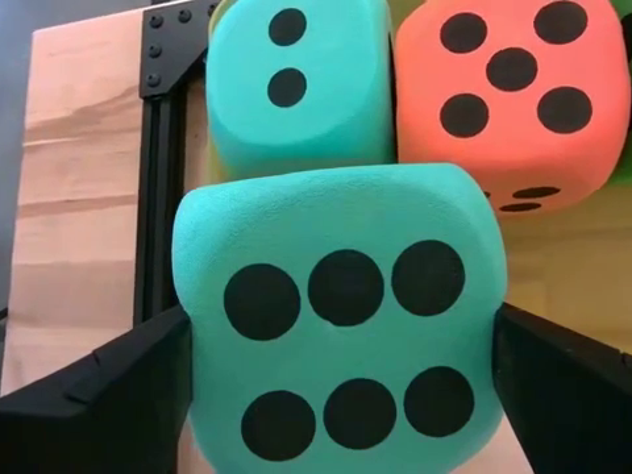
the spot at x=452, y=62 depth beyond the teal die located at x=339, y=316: 2.5 inches
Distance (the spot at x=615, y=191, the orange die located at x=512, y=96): 4.2 inches
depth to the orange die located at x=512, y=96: 5.9 inches
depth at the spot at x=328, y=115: 6.5 inches
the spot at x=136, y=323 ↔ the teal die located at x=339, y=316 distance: 7.4 inches
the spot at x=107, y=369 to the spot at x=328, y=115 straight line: 4.9 inches
